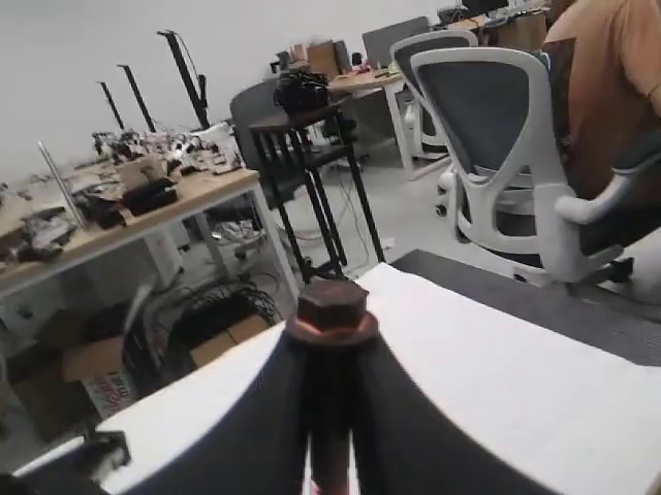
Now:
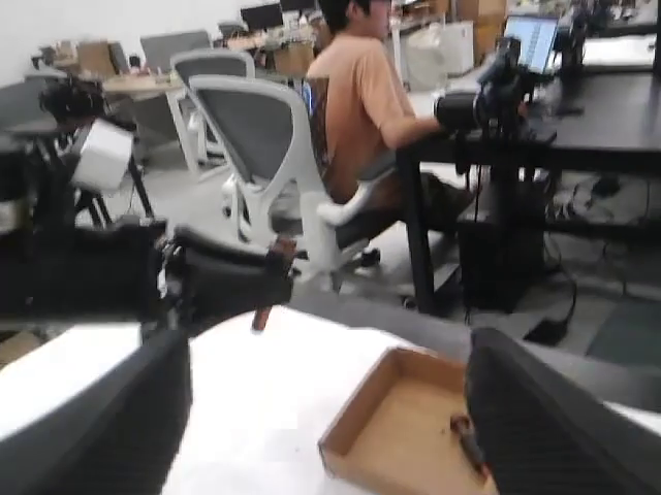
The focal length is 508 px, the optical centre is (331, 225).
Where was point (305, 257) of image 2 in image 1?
[537, 262]
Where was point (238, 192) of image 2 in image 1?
[457, 184]
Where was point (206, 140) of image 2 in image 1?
[421, 133]
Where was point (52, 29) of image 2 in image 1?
[287, 36]
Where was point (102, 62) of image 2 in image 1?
[328, 62]
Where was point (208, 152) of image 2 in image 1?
[424, 144]
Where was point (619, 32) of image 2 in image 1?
out of view
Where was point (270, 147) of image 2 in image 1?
[498, 130]
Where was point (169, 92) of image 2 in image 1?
[388, 85]
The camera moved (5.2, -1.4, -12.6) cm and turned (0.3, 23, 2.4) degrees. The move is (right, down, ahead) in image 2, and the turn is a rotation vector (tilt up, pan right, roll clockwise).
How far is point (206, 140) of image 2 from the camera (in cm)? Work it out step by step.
Same point in image 1: (421, 133)
Lens distortion: small
With the camera's turn undone = (421, 133) rotated by (-0.3, -23, -2.4) degrees = (210, 135)
Parallax in y = 135 - 140 = -5 px, too small to triangulate
Depth by eye: about 293.6 cm
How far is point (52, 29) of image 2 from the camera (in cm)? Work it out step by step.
Same point in image 1: (287, 36)
Lens distortion: small
With the camera's turn undone = (287, 36) rotated by (-0.3, -23, -2.4) degrees = (52, 21)
Parallax in y = 21 - 29 = -8 px, too small to triangulate
Depth by eye: about 430.1 cm
